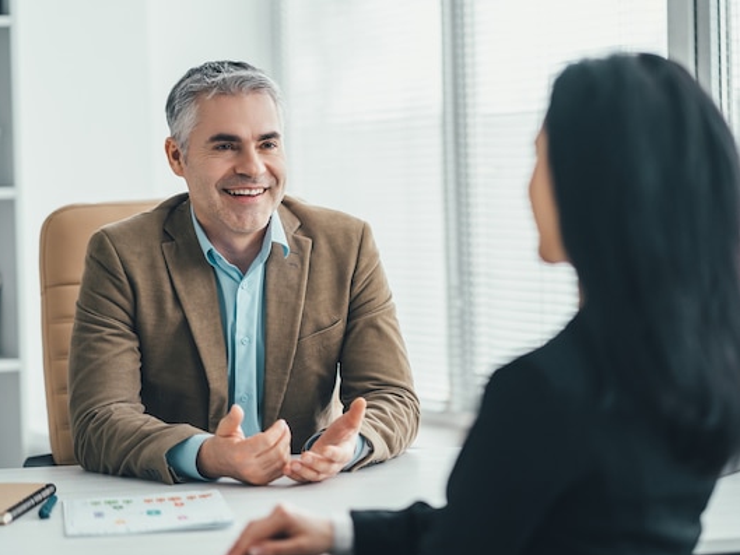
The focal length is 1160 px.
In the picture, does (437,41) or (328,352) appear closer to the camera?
(328,352)

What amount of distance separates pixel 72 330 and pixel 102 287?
200 millimetres

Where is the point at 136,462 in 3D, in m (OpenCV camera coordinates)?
(-0.38, 0.30, 1.88)

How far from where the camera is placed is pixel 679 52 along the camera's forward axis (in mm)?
2676

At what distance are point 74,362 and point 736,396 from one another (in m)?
1.33

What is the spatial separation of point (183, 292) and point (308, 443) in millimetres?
412

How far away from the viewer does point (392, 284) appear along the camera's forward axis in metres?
3.76

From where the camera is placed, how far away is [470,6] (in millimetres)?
3451

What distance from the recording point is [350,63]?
12.6ft

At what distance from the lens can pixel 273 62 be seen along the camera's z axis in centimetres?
409

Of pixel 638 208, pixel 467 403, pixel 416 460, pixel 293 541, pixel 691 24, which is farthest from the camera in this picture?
pixel 467 403

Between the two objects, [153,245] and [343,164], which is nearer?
[153,245]

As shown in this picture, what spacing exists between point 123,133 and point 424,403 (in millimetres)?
1268

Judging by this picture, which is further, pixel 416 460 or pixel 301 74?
pixel 301 74

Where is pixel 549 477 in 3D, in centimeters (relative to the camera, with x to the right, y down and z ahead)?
(17, 19, 112)

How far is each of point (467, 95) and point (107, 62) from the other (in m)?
1.12

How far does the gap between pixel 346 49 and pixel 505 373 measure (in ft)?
9.31

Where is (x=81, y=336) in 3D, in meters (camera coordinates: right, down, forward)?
(-0.53, 0.11, 2.13)

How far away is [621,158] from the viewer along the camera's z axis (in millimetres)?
1096

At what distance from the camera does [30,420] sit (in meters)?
3.36

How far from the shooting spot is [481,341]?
138 inches

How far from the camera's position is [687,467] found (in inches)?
46.2

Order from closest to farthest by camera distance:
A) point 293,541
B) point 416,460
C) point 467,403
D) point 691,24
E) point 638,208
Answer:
point 638,208 < point 293,541 < point 416,460 < point 691,24 < point 467,403
